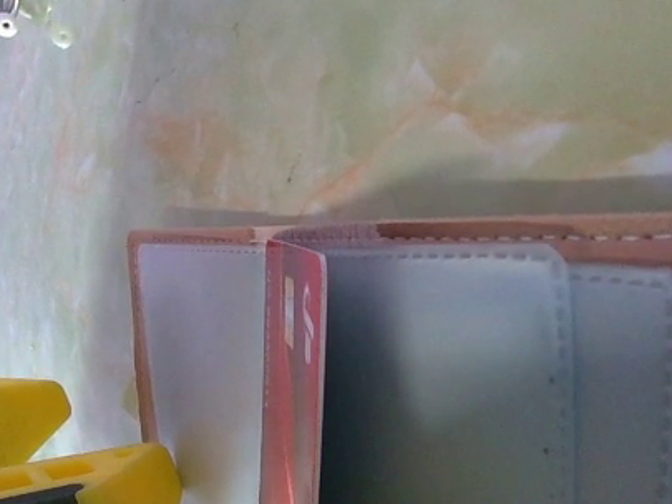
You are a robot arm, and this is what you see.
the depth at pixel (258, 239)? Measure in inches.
Pixel (258, 239) sits about 5.2 in away.
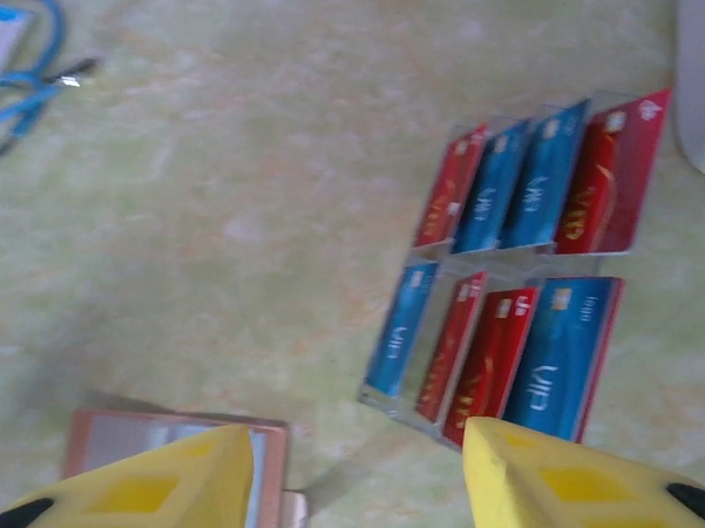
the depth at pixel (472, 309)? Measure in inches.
Pixel (472, 309) sits about 9.8 in away.
